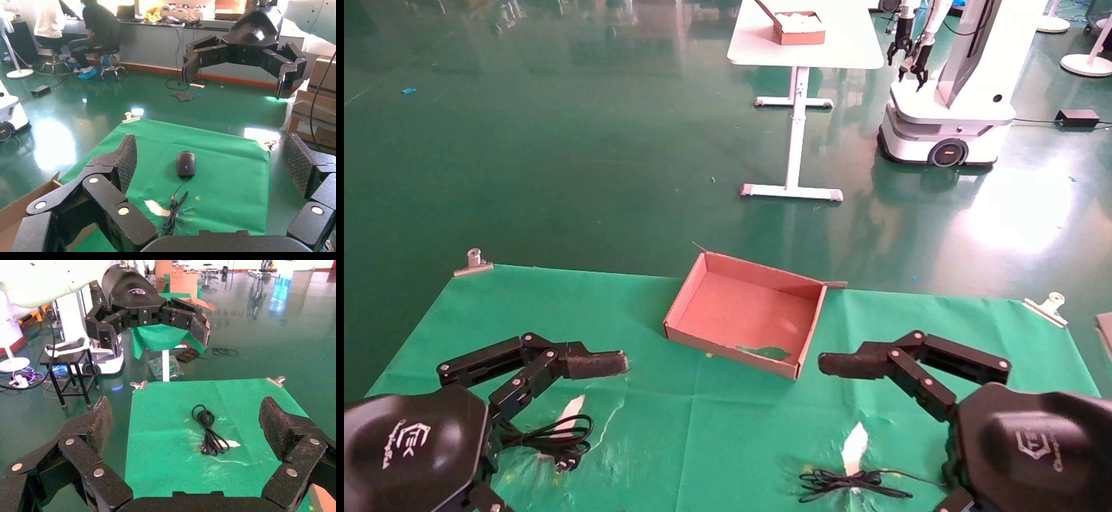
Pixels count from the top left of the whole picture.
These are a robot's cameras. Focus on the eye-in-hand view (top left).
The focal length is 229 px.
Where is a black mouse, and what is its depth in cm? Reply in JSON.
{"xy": [186, 164], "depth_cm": 69.2}
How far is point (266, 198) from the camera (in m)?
0.64
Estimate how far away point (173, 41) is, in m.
3.30
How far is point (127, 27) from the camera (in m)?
3.40
